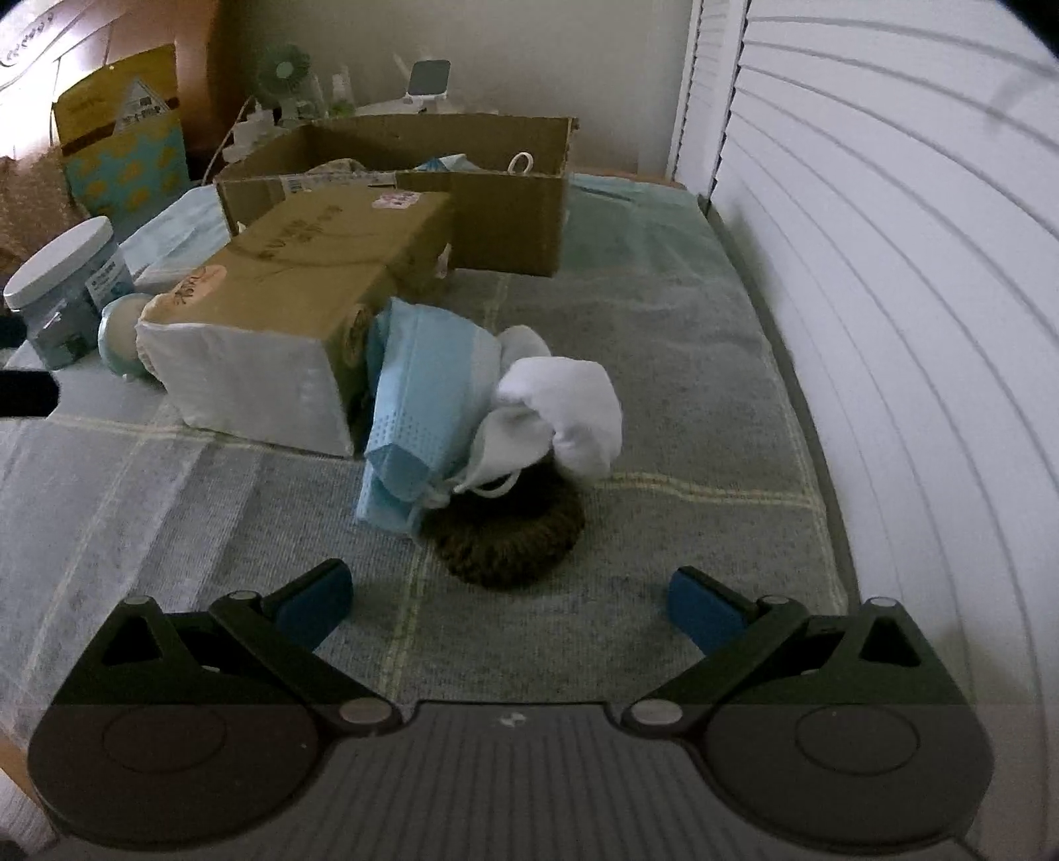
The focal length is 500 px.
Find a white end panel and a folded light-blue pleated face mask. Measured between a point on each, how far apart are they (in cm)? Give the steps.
White end panel: pixel (256, 383), depth ≈ 15.9 cm
Folded light-blue pleated face mask: pixel (417, 397), depth ≈ 14.1 cm
Gap in the image plane ≈ 6.5 cm
Depth gap = 15.9 − 14.1 = 1.8 cm
Total distance = √(gap in the image plane² + depth gap²) = √(6.5² + 1.8²) = 6.7 cm
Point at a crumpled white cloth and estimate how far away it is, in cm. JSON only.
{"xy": [563, 410], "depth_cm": 14.2}
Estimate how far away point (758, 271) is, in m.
0.300
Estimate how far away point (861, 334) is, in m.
0.175
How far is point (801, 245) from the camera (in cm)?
23.2
